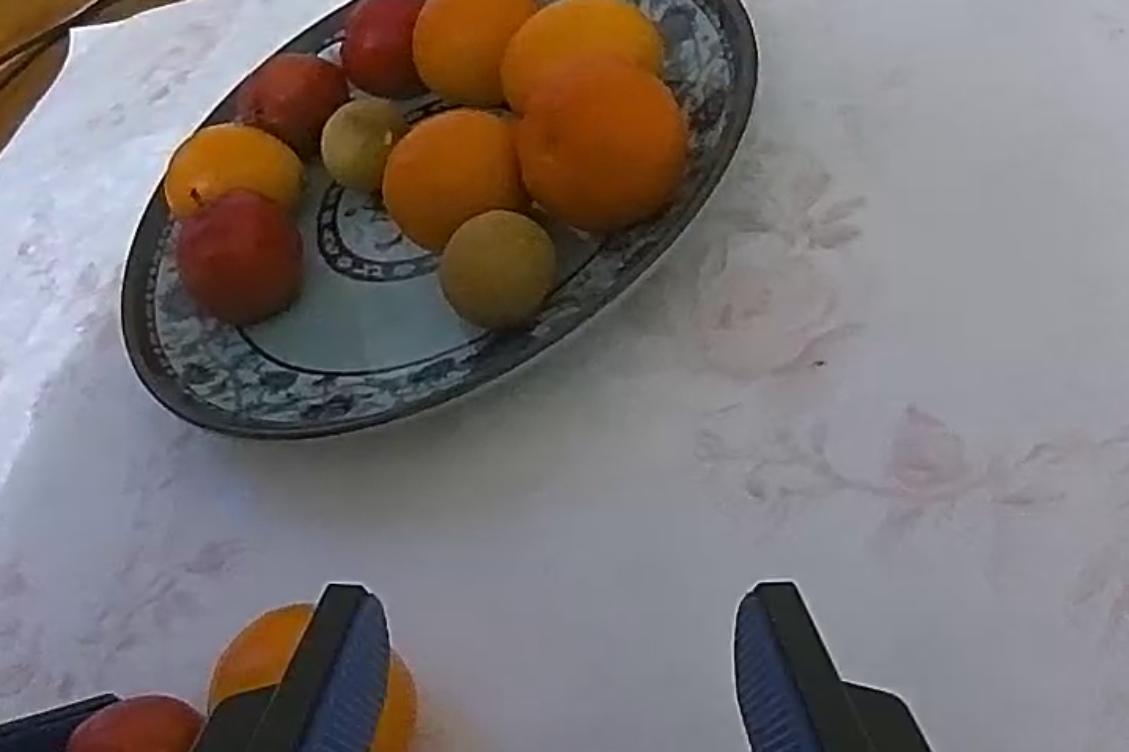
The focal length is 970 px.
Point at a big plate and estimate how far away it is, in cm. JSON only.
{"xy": [368, 343], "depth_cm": 21.6}
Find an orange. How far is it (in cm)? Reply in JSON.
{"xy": [455, 165], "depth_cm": 20.2}
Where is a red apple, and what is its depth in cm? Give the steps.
Pixel: (236, 258)
Edges: (212, 201), (269, 315)
Apparent size = √((269 − 212)² + (315 − 201)²) = 127 px
True size ≈ 3.1 cm
Depth = focal length × true size ÷ apparent size = 970 × 3.1 ÷ 127 = 23.7 cm
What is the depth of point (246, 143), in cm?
24.1
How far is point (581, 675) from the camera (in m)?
0.158
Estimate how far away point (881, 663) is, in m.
0.141
